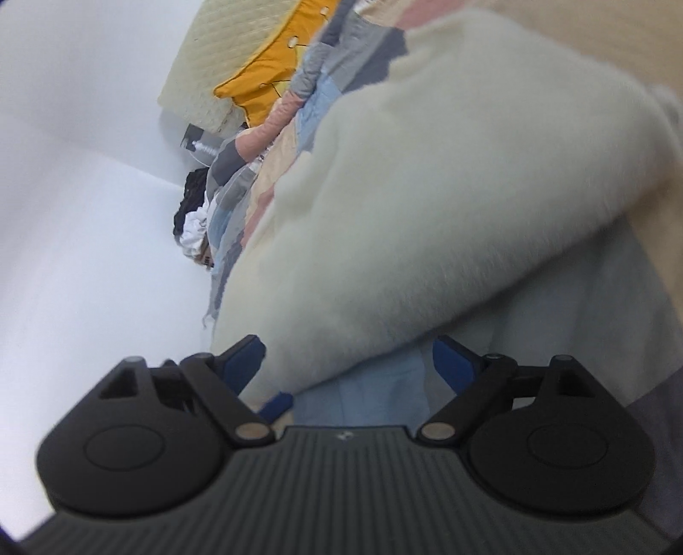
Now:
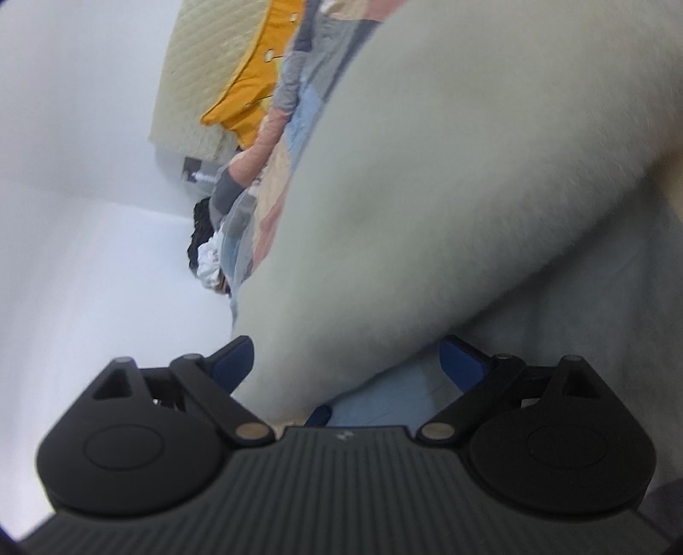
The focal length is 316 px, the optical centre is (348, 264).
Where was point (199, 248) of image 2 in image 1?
[187, 215]
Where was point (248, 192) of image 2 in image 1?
[249, 167]
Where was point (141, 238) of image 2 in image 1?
[131, 196]
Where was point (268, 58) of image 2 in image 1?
[291, 44]
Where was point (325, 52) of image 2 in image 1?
[350, 50]
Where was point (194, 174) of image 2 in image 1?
[194, 143]
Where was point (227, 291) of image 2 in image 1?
[207, 262]
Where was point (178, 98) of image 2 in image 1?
[195, 66]
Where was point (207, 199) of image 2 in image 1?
[203, 169]
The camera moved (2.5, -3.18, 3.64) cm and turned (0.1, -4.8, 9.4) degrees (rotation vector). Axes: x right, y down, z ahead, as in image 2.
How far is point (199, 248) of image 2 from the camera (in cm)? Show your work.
Match in image 1: (187, 215)
Lens distortion: too large to triangulate
Estimated depth ~ 129.9 cm
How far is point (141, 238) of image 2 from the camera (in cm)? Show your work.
Match in image 1: (131, 196)
Lens distortion: too large to triangulate
Estimated depth ~ 140.0 cm
